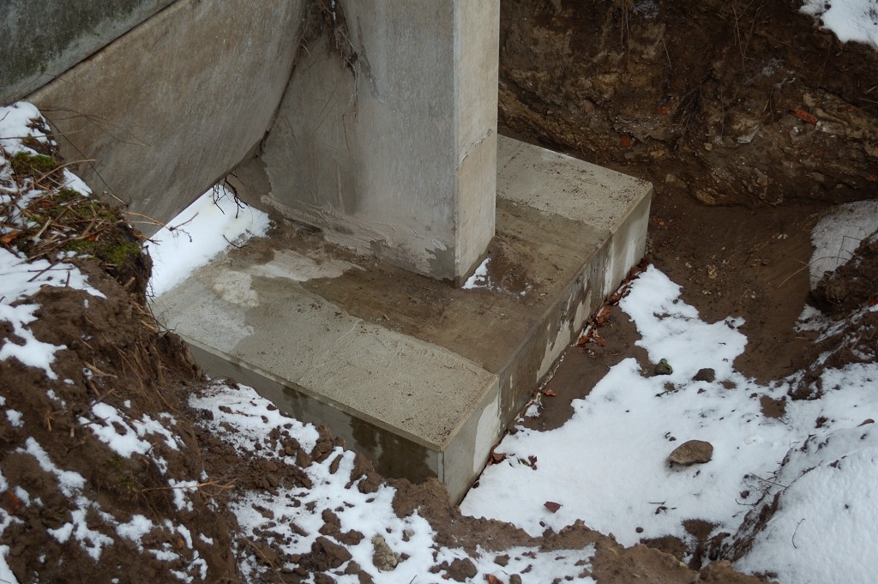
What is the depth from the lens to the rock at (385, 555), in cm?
339.9
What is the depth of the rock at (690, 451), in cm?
398.3
